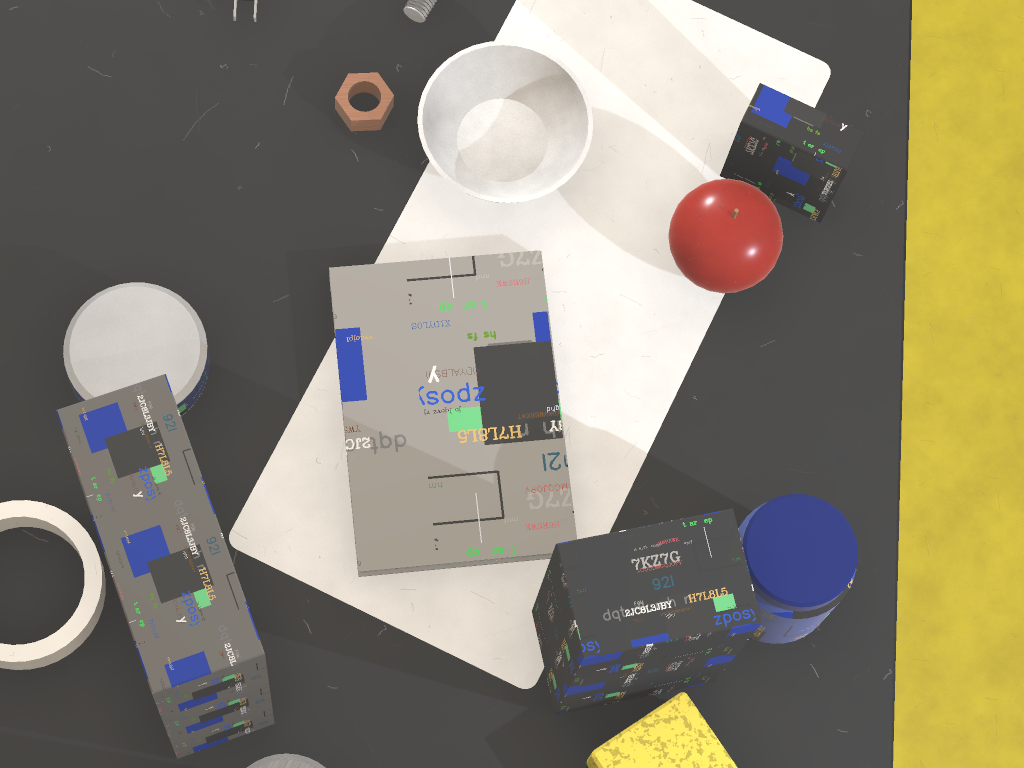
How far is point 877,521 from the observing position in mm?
1478

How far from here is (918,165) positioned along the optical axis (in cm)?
250.8

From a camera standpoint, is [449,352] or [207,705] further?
[449,352]

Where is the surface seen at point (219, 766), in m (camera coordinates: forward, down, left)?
(1.405, 0.221, 0.169)

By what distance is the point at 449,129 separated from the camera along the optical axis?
152.8 centimetres

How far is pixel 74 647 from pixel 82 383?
0.155 metres

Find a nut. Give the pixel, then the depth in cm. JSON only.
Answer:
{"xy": [366, 86], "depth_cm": 153.2}

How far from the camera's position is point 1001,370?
244.6 centimetres

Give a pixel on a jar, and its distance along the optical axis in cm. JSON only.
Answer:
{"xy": [797, 564], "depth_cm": 136.7}

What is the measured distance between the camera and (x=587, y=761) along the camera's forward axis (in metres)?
1.409

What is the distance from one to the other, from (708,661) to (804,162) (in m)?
0.315

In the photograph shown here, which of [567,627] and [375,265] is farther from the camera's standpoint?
[375,265]

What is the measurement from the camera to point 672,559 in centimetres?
128.7

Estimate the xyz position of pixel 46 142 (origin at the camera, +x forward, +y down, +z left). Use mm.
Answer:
(1515, -151, 290)

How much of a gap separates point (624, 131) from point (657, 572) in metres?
0.368

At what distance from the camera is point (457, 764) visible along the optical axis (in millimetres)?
1415

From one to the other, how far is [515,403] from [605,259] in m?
0.116

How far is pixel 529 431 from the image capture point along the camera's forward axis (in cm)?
146.5

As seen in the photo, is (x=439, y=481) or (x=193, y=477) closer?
(x=193, y=477)
